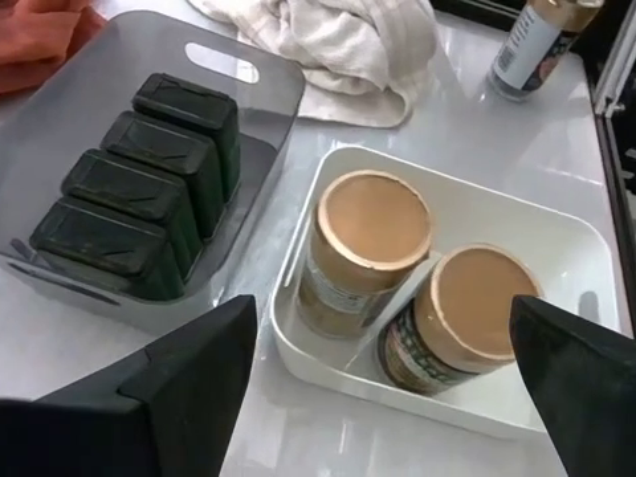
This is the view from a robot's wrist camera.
| 3D distance between the spot at pixel <135, 270> and the spot at pixel <206, 48> | 0.188 metres |
| distance from camera to the grey tray @ <247, 80> | 0.329 metres |
| closest between the spot at pixel <135, 270> and the spot at pixel <123, 23> | the spot at pixel <135, 270> |
| the spot at pixel <476, 219> camera range | 0.304 metres |
| farther target (the spot at pixel <188, 439>, the spot at pixel <322, 439>) | the spot at pixel <322, 439> |
| camera depth of the spot at pixel <206, 48> | 0.318 metres |
| depth of the white tray @ <558, 239> | 0.286 metres |
